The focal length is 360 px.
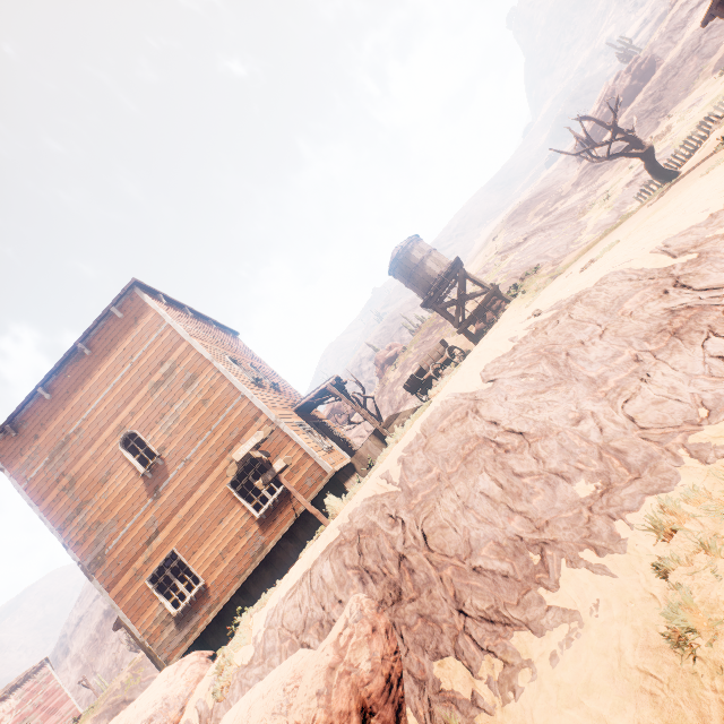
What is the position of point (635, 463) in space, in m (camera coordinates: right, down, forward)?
(2.97, 1.10, 3.94)

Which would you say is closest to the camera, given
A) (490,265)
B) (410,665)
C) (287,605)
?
(410,665)

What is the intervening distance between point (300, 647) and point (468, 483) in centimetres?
368

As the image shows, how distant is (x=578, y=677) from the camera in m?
3.19

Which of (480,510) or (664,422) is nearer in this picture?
(664,422)

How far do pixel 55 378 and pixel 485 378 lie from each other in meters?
15.3

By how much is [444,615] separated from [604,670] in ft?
6.22

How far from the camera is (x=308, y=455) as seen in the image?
11.8 meters

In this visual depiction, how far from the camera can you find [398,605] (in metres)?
4.96

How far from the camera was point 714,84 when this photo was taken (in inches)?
1153

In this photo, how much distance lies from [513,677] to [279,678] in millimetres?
3469

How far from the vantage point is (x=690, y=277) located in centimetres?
472

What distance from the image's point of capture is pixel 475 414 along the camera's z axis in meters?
5.74

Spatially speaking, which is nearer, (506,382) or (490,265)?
(506,382)

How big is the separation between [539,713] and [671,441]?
2.90 m

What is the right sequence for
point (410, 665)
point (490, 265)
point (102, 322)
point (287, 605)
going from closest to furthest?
point (410, 665) < point (287, 605) < point (102, 322) < point (490, 265)

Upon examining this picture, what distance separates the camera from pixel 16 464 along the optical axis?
13055 millimetres

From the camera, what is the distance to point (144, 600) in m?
11.7

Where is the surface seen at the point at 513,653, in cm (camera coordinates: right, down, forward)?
(159, 306, 381)

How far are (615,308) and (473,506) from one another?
11.4 ft

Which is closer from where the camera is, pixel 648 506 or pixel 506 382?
pixel 648 506

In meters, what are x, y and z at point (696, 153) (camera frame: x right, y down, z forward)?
(17.81, -11.12, 19.28)

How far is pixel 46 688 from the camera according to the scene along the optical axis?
3359cm
